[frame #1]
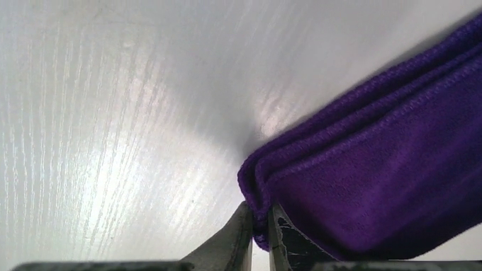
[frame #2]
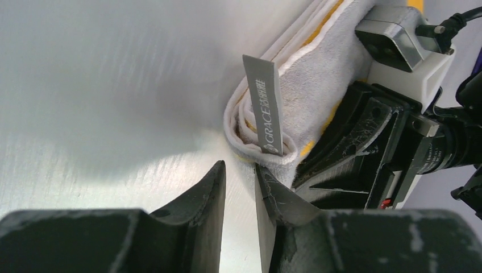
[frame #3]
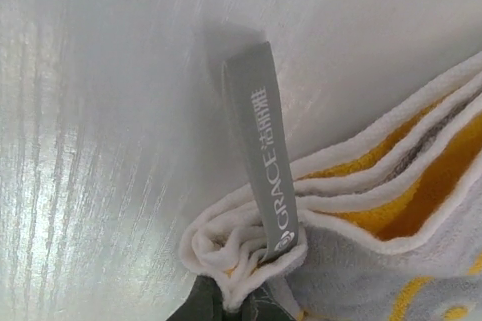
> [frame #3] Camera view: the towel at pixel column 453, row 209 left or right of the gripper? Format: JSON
{"value": "right"}
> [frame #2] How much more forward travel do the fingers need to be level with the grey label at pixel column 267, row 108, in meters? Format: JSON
{"value_m": 0.007}
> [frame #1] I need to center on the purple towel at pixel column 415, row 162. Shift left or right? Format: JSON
{"value": "right"}
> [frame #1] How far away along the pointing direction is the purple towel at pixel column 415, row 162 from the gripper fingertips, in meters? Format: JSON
{"value_m": 0.025}
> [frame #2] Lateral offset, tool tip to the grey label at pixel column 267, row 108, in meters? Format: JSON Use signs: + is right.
{"right_m": 0.014}
